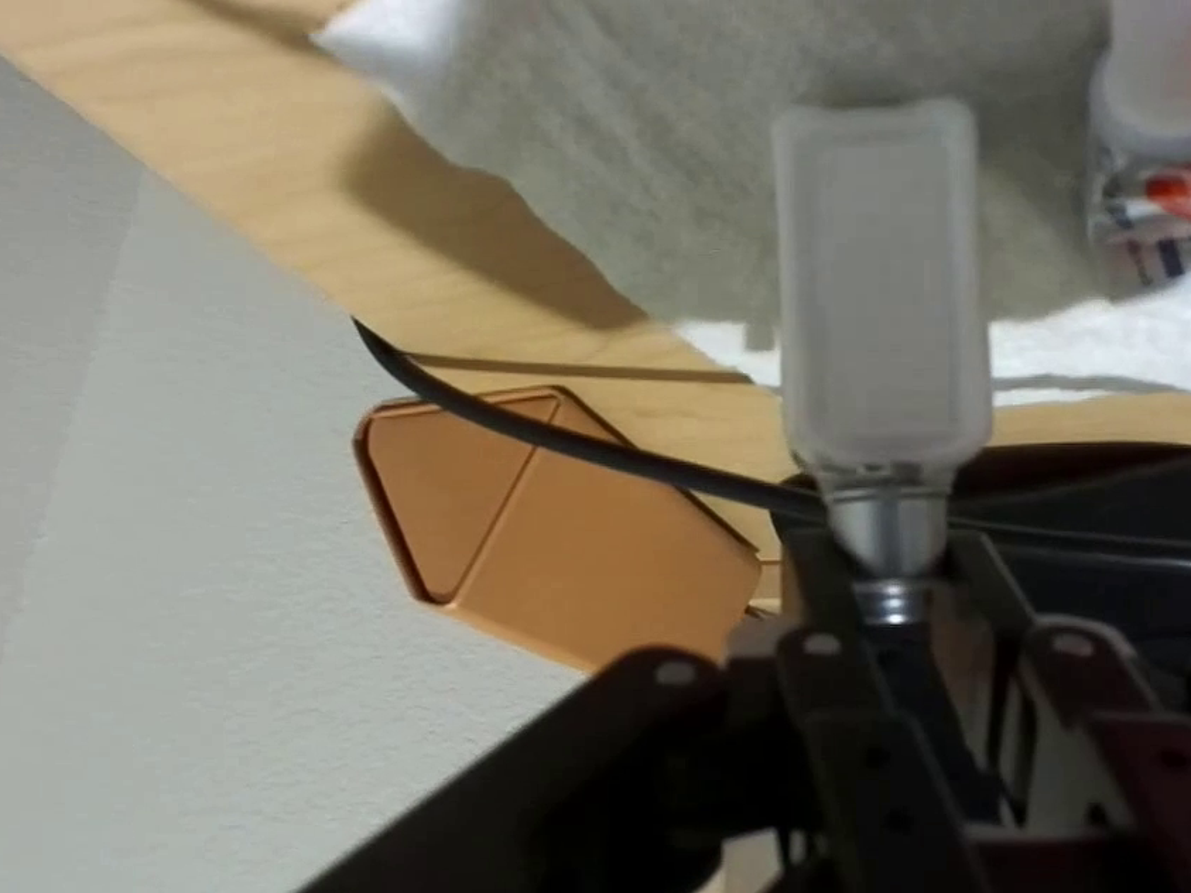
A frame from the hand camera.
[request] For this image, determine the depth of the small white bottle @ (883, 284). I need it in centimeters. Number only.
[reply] 15.9
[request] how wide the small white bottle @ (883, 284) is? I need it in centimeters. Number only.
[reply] 3.2
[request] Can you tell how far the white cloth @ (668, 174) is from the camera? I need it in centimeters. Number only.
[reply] 18.6
